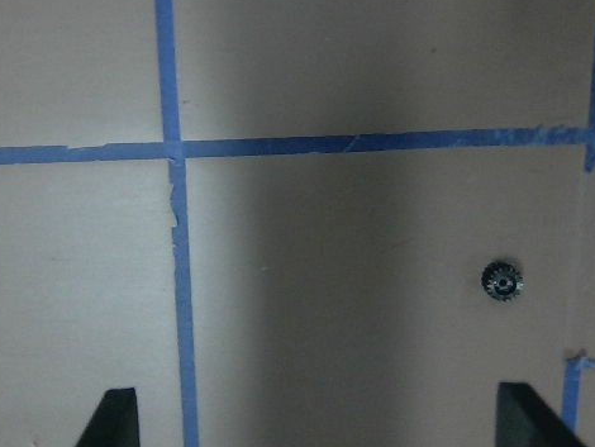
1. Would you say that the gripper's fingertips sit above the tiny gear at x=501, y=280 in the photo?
No.
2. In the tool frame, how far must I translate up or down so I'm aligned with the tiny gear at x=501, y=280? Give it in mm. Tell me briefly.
Move the gripper 21mm down.
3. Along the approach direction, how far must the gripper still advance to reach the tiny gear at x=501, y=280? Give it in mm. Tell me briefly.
194mm.
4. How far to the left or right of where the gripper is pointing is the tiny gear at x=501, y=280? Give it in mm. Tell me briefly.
Approximately 127mm right.
